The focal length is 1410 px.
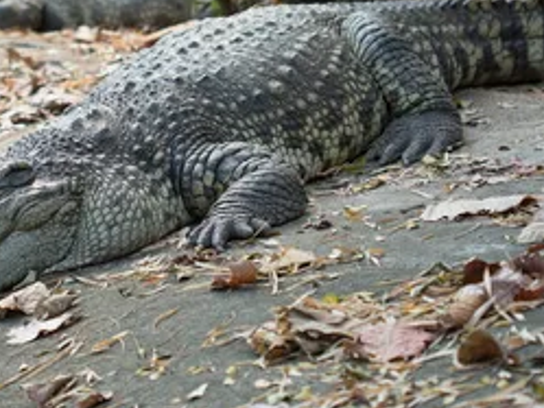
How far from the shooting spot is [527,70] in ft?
22.2

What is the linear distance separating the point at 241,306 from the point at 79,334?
1.89ft

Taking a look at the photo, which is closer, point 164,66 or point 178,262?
point 178,262

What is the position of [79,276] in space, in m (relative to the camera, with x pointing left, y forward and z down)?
(0.72, 5.29, 0.27)

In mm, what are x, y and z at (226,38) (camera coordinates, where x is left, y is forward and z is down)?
(201, 6155, -725)

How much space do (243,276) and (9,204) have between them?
1180 millimetres

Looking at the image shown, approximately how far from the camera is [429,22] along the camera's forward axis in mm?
6581

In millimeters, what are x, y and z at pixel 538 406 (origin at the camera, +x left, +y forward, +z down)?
(-637, 3419, 486)

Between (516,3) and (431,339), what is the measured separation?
10.4 ft

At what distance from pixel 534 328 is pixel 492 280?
0.93ft

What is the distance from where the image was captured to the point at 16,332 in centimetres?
477

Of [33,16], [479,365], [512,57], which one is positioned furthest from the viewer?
[33,16]

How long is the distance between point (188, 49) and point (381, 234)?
1656 millimetres

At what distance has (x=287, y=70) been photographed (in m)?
6.03

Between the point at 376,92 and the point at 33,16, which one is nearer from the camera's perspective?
the point at 376,92

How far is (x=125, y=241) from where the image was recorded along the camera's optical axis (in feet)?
17.9

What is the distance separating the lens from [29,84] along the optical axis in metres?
7.64

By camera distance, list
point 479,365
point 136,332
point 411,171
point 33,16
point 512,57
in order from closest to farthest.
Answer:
1. point 479,365
2. point 136,332
3. point 411,171
4. point 512,57
5. point 33,16

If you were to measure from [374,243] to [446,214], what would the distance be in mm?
290

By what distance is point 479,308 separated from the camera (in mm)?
3917

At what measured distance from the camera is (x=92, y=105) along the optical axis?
19.3ft

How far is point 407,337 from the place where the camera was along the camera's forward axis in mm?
3900

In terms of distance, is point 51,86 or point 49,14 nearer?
point 51,86
